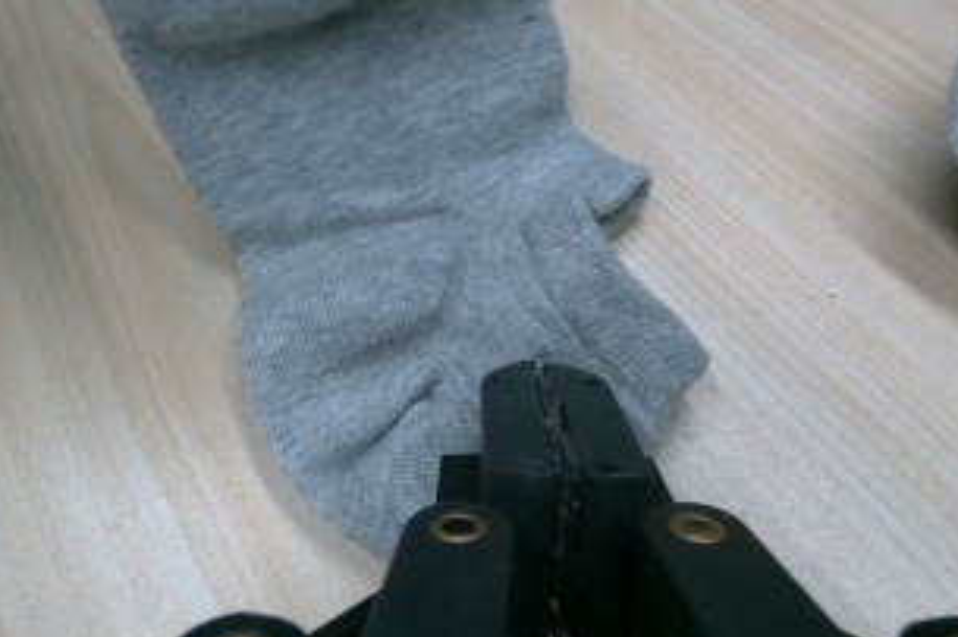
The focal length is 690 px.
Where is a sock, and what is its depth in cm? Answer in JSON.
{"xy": [419, 202], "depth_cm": 12.8}
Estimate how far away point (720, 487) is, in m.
0.112
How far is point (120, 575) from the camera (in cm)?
11.1
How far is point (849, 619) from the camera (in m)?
0.102
